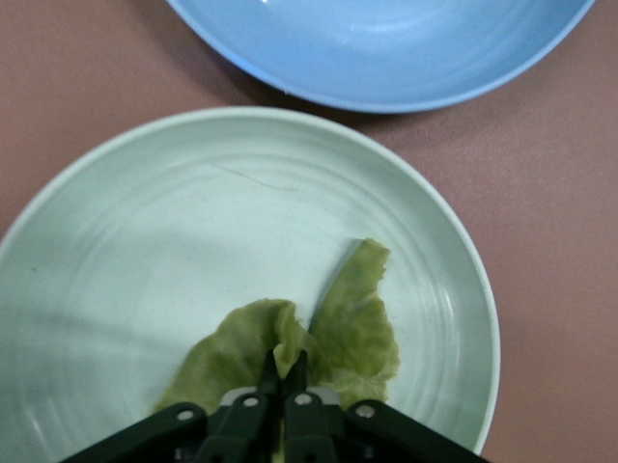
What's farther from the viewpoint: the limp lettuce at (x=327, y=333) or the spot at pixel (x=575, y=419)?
spot at pixel (x=575, y=419)

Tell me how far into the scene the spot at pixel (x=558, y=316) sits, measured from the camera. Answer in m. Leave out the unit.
0.189

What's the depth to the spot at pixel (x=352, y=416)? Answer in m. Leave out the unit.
0.107

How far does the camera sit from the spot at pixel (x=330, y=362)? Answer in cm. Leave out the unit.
16.8

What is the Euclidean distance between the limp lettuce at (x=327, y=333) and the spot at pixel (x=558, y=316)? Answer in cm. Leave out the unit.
12.0

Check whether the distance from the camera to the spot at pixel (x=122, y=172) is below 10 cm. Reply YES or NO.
NO.

